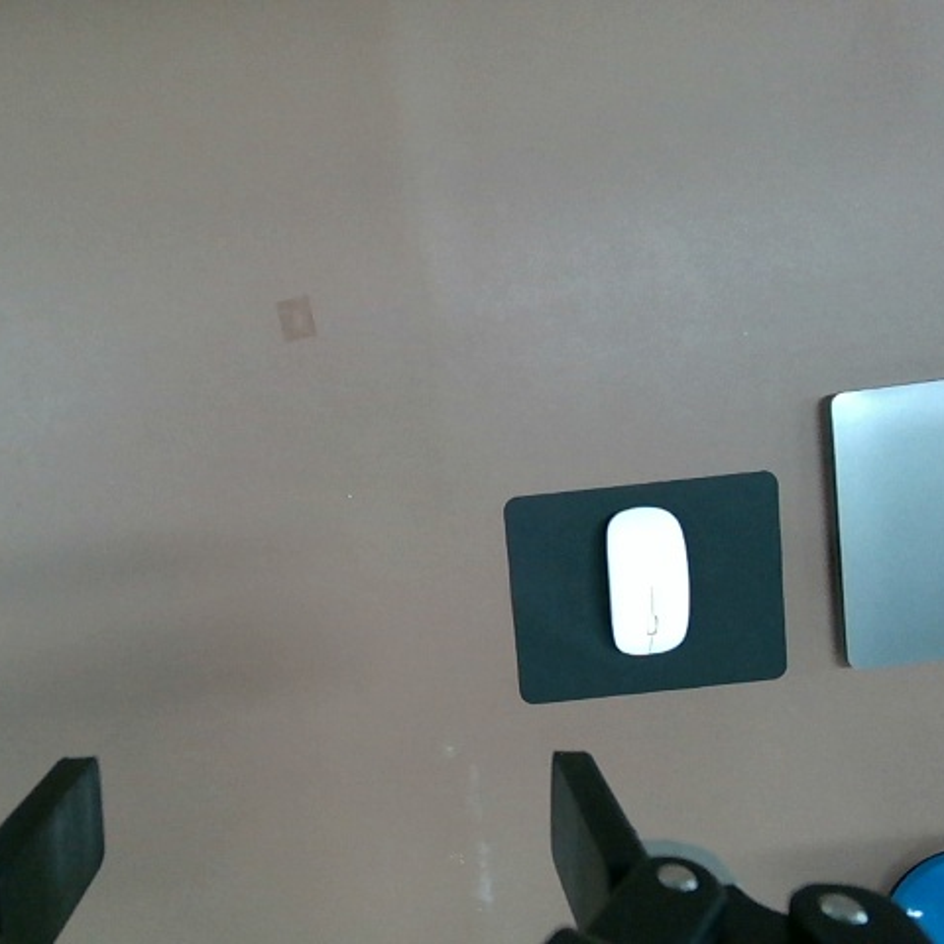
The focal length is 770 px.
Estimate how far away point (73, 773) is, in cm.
14.0
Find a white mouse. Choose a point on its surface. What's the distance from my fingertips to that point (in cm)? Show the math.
Where the fingertips would meet: at (330, 768), depth ≈ 16.4 cm
White mouse: at (649, 579), depth ≈ 57.1 cm
Forward = object depth - fingertip depth = 57.1 - 16.4 = 40.7 cm
Right of the fingertips ≈ 21.5 cm
Down from the fingertips ≈ 1.2 cm
Total distance = √(forward² + right² + down²) = √(40.7² + 21.5² + 1.2²) = 46.0 cm
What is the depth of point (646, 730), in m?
0.591
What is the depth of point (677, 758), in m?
0.593
